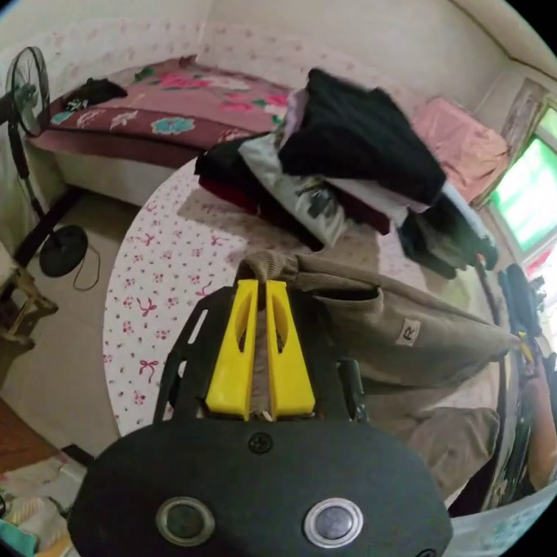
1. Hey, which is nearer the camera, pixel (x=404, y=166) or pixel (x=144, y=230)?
pixel (x=404, y=166)
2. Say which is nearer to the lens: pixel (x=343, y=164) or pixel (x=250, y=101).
Pixel (x=343, y=164) sits closer.
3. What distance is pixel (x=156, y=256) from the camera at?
Maybe 30 cm.
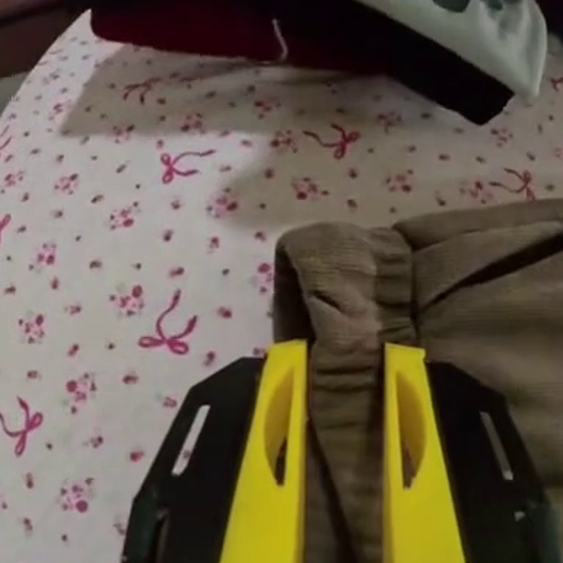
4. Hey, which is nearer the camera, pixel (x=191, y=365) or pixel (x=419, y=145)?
pixel (x=191, y=365)
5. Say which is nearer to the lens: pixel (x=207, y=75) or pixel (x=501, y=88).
Pixel (x=501, y=88) sits closer.
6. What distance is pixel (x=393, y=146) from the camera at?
Maybe 24 cm.
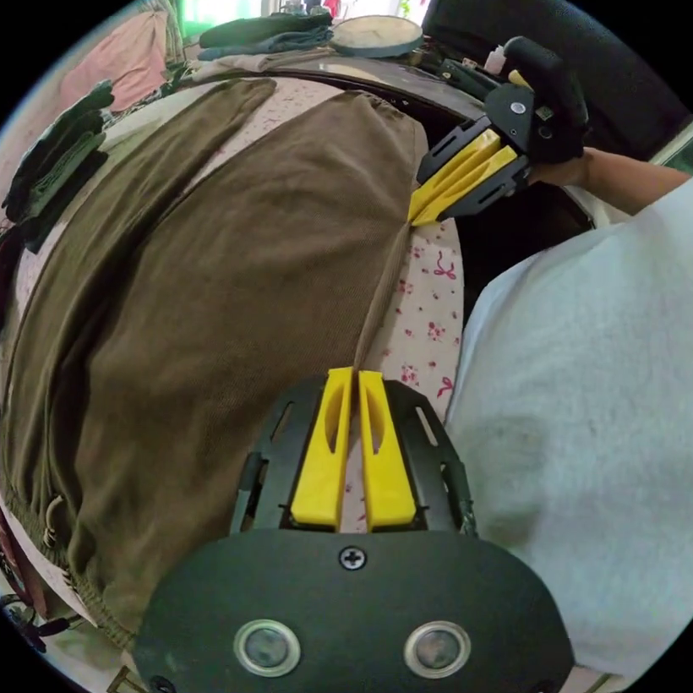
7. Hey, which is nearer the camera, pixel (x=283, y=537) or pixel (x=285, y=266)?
pixel (x=283, y=537)
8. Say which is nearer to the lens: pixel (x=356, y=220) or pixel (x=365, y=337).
Pixel (x=365, y=337) sits closer.
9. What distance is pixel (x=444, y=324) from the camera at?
Maybe 21 cm.
